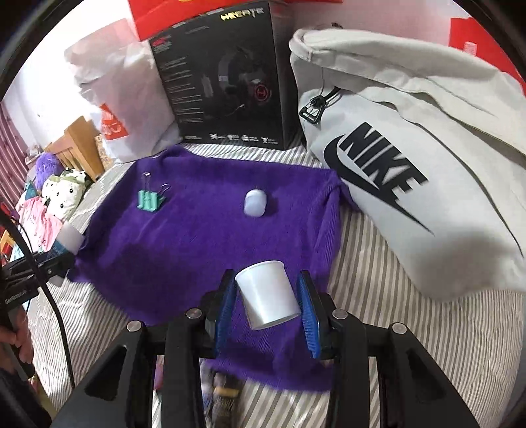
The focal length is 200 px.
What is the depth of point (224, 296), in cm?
8.7
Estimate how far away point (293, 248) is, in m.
0.20
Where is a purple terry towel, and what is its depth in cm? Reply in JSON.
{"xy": [154, 265], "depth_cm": 20.5}
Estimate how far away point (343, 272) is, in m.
0.18
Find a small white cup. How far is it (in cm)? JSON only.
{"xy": [269, 299], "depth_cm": 9.4}
